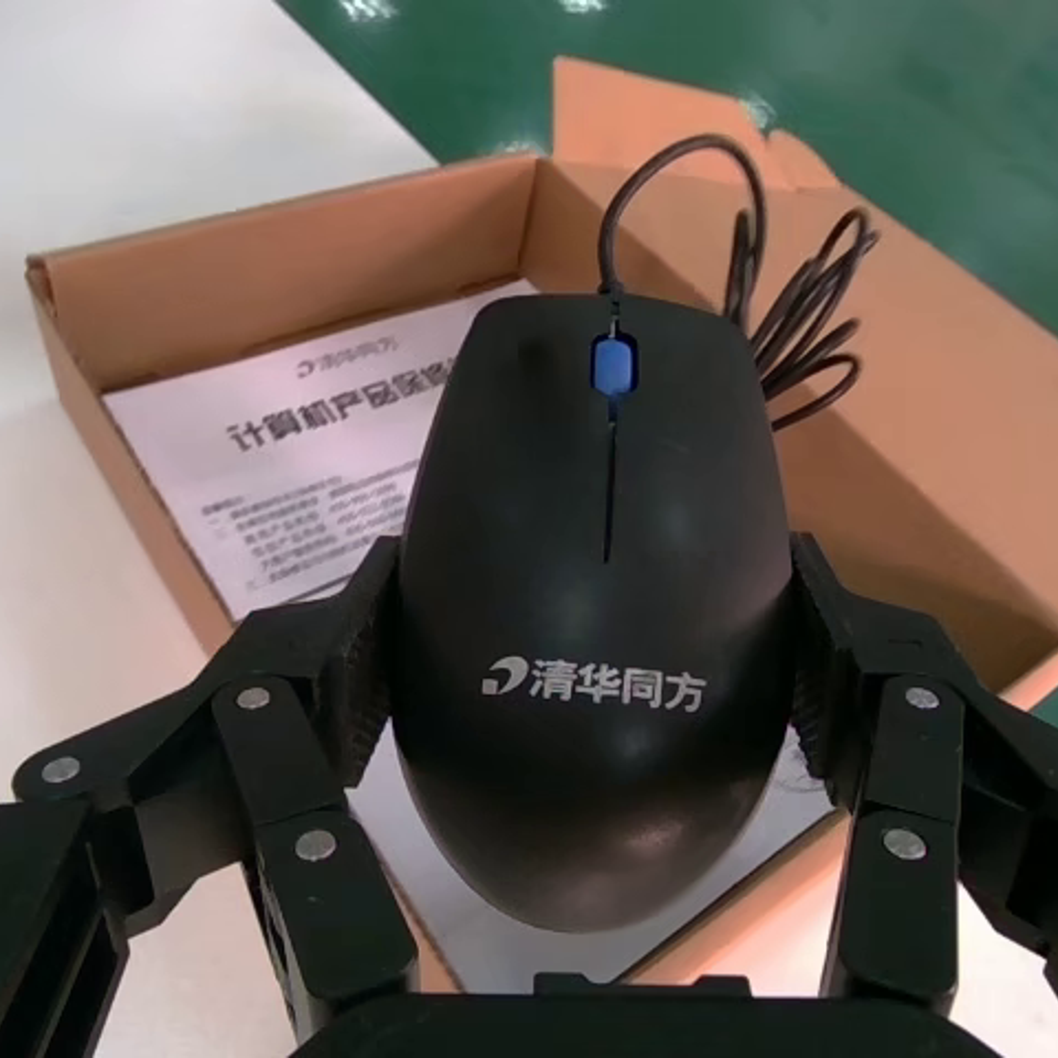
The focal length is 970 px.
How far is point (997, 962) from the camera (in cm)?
24.3
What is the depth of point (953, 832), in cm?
9.1
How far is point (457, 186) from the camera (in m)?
0.30
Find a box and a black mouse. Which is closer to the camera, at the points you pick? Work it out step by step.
Box: pixel (1012, 505), depth: about 27.4 cm
Black mouse: pixel (585, 655), depth: about 12.1 cm
Depths: 12.1 < 27.4
Closer to the camera: black mouse
